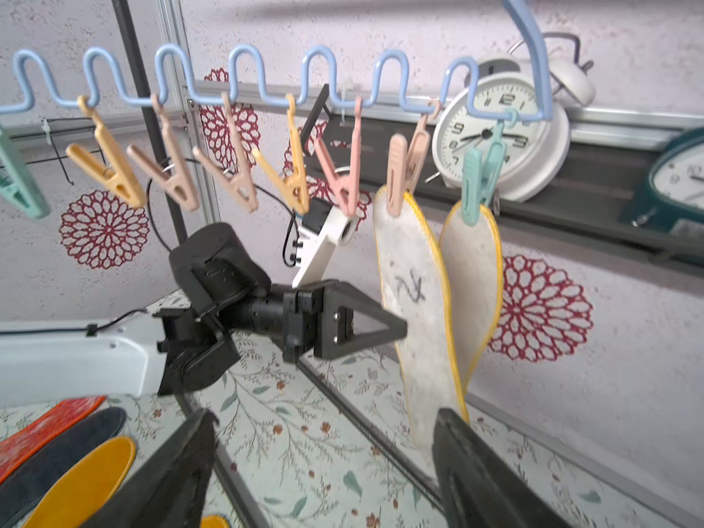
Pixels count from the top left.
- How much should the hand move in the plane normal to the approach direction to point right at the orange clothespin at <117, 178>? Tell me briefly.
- Move 12.8 cm left and 4.8 cm up.
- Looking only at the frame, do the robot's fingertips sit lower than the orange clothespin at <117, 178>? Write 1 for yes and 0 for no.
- 1.
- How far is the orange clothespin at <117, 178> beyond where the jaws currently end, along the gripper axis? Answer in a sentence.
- Only counting the approach direction, the orange clothespin at <117, 178> is forward of the fingertip plane by 11.9 cm.
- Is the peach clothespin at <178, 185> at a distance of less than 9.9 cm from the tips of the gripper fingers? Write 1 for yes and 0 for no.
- 0
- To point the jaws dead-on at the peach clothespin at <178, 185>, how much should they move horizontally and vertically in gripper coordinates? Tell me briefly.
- The gripper should go 10.7 cm left and 3.6 cm up.
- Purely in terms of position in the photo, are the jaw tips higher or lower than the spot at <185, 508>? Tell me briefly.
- The jaw tips are higher in the photo.
